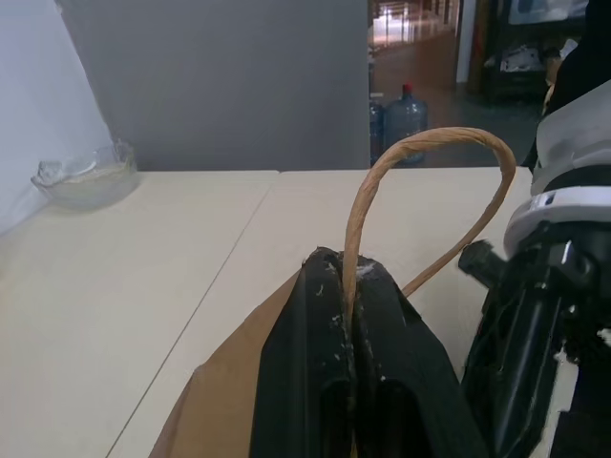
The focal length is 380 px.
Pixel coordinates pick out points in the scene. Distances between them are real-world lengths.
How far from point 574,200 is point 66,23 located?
0.81 metres

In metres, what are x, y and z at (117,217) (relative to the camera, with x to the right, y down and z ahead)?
(-0.290, -0.022, 0.580)

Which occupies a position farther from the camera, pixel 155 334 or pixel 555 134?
pixel 155 334

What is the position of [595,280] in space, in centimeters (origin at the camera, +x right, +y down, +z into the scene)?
(9.0, 1.5, 11.5)

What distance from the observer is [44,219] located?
59.9cm

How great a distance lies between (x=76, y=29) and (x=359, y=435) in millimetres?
818

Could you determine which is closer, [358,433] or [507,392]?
[358,433]

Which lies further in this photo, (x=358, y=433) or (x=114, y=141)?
(x=114, y=141)

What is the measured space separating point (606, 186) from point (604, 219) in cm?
1.4

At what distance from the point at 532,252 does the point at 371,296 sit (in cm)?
8.6

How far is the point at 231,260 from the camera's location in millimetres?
453

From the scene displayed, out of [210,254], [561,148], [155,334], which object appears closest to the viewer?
[561,148]

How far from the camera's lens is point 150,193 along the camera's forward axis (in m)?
0.64

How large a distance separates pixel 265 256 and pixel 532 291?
0.36 meters

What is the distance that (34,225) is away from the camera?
58.5 cm

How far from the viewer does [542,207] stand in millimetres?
137

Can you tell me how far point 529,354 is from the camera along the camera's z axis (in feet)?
0.32

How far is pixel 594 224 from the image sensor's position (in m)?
0.13

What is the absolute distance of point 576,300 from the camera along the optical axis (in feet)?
0.38

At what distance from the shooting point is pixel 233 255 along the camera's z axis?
0.46 m

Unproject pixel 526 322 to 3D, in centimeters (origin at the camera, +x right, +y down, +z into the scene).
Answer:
(6.2, 2.6, 10.5)

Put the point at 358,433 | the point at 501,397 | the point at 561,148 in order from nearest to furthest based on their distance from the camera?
the point at 358,433, the point at 501,397, the point at 561,148
